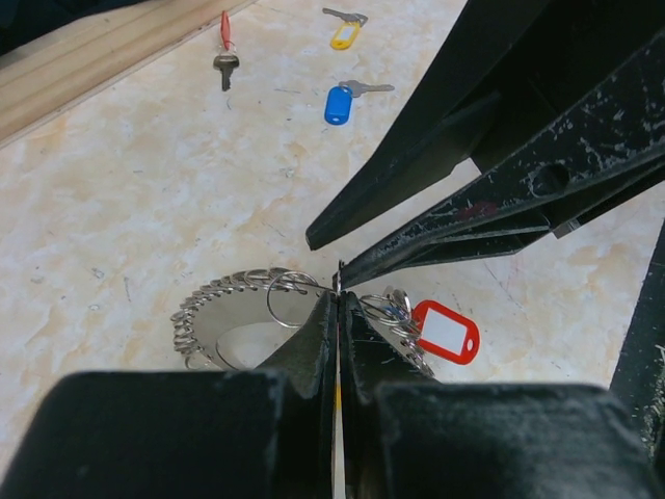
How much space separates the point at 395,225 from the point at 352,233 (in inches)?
1.34

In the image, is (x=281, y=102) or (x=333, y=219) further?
(x=281, y=102)

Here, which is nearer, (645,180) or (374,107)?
(645,180)

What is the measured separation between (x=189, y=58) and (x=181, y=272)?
0.794ft

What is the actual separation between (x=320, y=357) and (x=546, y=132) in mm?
76

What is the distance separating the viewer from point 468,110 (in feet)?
0.395

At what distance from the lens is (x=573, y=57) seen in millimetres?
109

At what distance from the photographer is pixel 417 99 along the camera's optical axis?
0.123 metres

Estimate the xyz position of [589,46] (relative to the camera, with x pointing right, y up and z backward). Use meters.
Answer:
(0.065, 0.053, -0.104)

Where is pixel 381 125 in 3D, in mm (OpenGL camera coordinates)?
(39, 111, -360)

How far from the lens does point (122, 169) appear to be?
31.9 centimetres

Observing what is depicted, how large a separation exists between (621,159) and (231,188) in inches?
10.60

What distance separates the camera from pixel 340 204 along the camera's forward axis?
5.55 inches

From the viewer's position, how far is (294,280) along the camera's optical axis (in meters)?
0.159

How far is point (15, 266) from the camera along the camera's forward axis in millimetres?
270

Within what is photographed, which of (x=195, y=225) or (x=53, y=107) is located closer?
(x=195, y=225)

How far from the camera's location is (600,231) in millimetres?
310
